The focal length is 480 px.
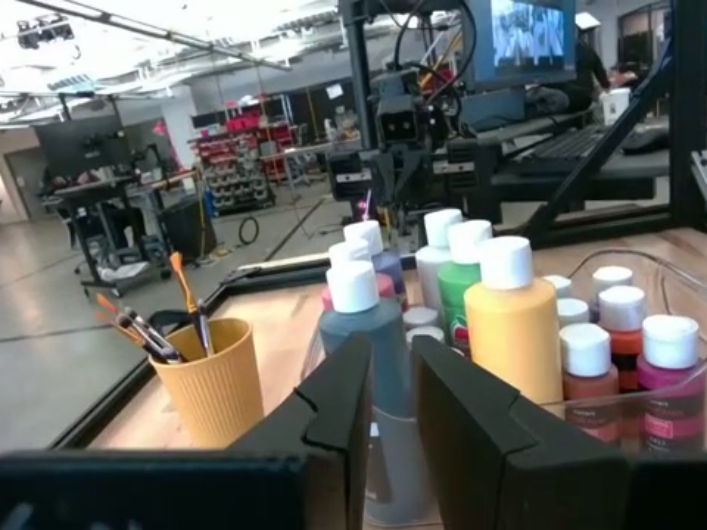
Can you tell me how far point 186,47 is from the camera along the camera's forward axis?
426.1cm

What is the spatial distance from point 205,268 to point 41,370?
3.638ft

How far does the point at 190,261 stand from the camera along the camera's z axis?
10.948 feet

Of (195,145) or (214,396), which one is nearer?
(214,396)

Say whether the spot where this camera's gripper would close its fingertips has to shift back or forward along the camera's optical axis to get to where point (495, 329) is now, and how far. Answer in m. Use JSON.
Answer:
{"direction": "forward", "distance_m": 0.143}

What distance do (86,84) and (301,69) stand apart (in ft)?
6.376

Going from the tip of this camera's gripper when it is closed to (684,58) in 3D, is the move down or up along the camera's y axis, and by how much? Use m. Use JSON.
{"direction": "up", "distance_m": 0.247}

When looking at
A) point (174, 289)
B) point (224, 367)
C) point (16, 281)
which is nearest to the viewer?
point (224, 367)

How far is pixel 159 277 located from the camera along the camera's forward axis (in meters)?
3.232

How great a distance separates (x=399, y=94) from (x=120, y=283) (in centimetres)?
318.7

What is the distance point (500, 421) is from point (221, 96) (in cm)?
477.9

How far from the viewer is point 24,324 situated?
2913 millimetres

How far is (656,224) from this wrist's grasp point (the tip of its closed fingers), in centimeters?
55.3

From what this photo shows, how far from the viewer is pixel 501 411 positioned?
69 millimetres

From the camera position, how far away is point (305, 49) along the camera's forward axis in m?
4.374

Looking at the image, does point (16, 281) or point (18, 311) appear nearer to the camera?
point (18, 311)

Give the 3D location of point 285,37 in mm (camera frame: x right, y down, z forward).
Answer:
(-626, -2069, 4328)

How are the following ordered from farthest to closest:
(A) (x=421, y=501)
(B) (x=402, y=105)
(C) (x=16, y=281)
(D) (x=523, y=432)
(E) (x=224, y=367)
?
(C) (x=16, y=281) > (B) (x=402, y=105) > (E) (x=224, y=367) > (A) (x=421, y=501) > (D) (x=523, y=432)

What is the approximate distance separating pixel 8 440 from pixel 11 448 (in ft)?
0.376

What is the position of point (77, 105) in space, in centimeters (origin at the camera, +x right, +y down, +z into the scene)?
(-241.6, -139.7, 411.4)

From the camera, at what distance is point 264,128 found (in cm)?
421.9

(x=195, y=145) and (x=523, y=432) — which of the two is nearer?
(x=523, y=432)

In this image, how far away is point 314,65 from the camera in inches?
174.75

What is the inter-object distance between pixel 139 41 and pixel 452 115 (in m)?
4.507

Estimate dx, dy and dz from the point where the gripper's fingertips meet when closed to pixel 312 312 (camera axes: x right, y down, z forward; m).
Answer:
(-0.052, 0.031, 0.397)

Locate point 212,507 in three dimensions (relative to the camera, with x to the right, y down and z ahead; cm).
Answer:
(-1.1, 1.8, 3.6)

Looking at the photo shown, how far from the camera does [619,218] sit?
0.573 meters
